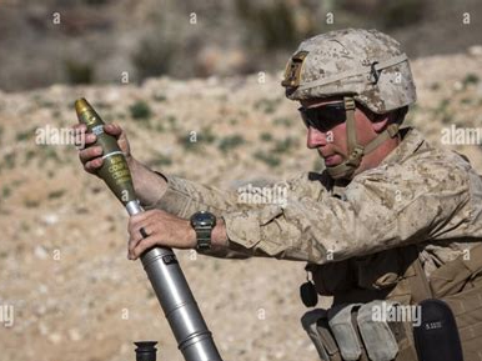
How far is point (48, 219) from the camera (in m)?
12.148
